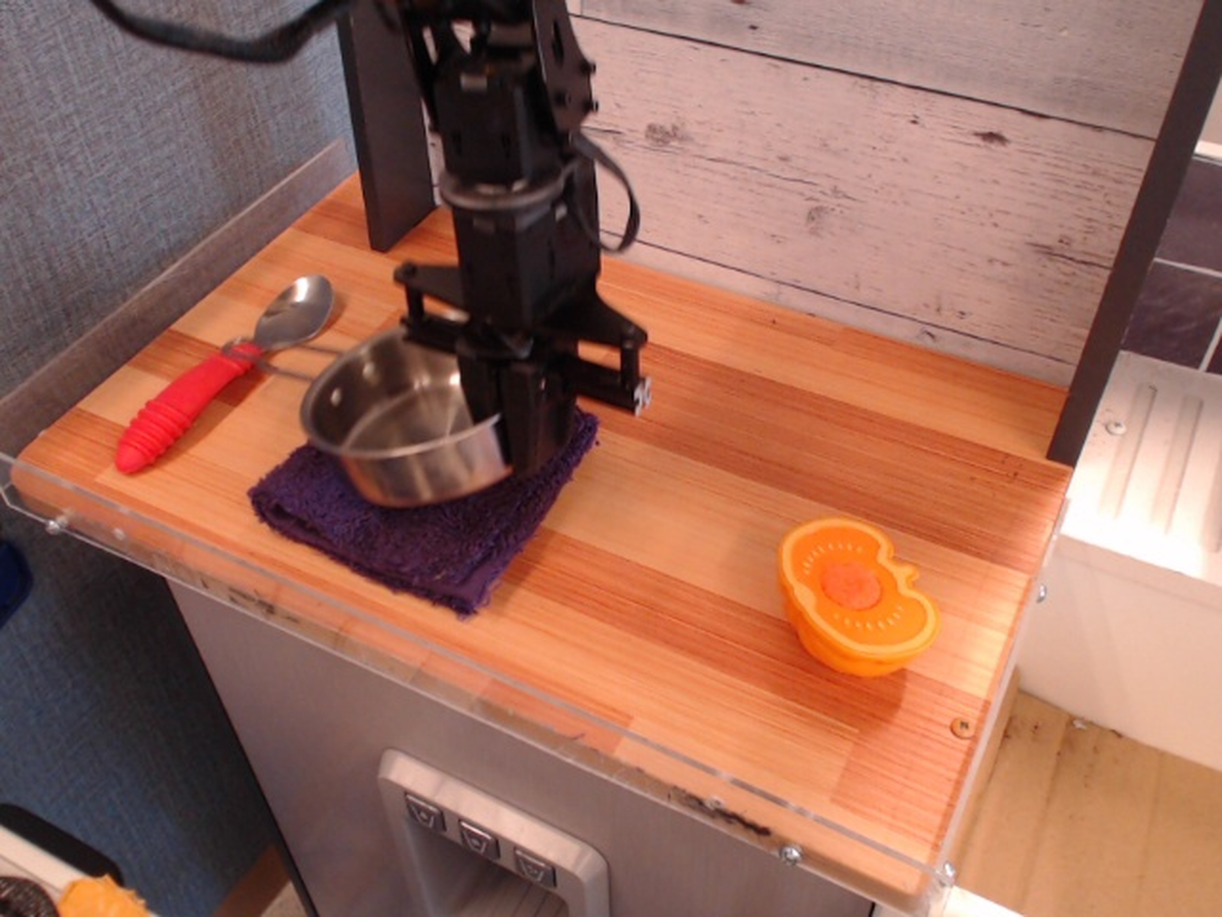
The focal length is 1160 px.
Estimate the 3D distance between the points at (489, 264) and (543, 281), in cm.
1.8
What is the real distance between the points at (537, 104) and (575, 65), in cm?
1.8
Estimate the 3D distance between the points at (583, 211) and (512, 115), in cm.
5.4
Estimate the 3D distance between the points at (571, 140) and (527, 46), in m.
0.03
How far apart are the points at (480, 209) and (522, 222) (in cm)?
1.4
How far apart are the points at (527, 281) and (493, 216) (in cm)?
2.4
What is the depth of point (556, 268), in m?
0.39
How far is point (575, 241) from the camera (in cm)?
39.3
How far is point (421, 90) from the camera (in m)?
0.35
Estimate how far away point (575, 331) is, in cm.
37.9
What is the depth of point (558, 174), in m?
0.37
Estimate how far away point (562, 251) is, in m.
0.39
